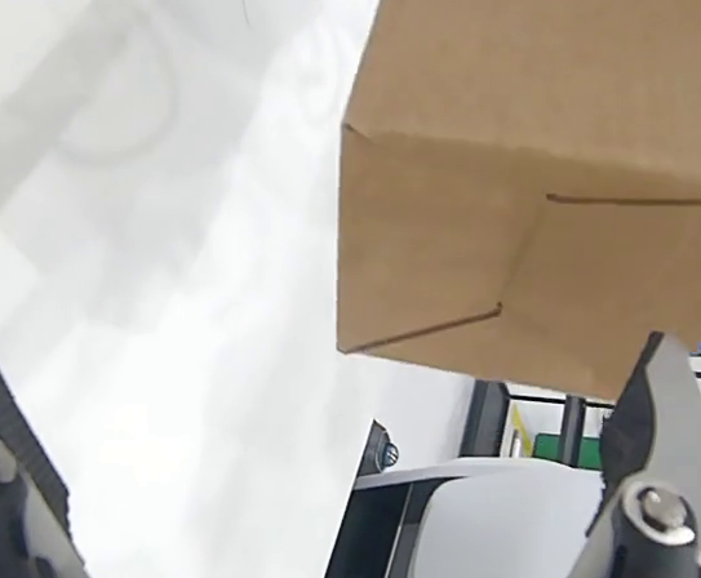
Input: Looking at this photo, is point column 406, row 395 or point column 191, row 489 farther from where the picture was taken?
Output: point column 406, row 395
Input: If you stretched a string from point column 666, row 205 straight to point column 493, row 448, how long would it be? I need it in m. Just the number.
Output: 2.662
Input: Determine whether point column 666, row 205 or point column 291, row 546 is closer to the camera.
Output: point column 666, row 205
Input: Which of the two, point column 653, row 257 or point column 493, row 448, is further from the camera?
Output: point column 493, row 448
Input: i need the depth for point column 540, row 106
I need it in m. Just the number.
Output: 0.105
